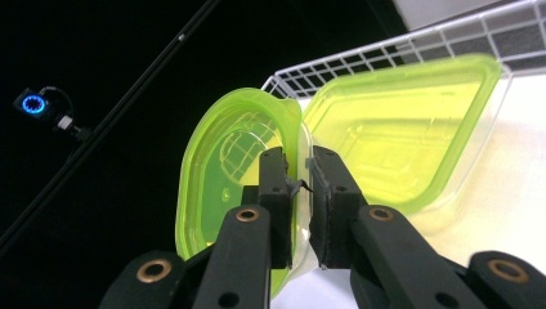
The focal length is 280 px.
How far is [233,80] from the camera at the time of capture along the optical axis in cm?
124.5

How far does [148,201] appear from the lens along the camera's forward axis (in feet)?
3.757

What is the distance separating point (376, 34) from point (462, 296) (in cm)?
136.2

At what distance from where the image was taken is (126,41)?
1027 mm

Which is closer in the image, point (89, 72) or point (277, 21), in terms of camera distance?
point (89, 72)

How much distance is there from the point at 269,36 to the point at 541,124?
1.255 m

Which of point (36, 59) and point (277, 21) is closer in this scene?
point (36, 59)

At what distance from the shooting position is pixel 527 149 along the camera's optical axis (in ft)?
0.521

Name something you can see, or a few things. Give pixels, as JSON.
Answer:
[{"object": "round container", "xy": [219, 180]}, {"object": "rectangular lime-green container", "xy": [399, 135]}]

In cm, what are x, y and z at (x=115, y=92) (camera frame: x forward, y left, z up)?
(103.2, 58.3, 23.0)

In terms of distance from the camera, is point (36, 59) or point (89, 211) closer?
point (36, 59)

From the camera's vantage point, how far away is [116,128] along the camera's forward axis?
3.423 feet

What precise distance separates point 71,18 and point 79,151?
0.449 m

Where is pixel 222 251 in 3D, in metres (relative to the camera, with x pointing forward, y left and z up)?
(0.060, 0.011, -0.021)

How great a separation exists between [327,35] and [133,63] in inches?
34.63

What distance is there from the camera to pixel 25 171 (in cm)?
92.9

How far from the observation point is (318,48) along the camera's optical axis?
141.9 cm

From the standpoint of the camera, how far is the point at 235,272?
0.178ft
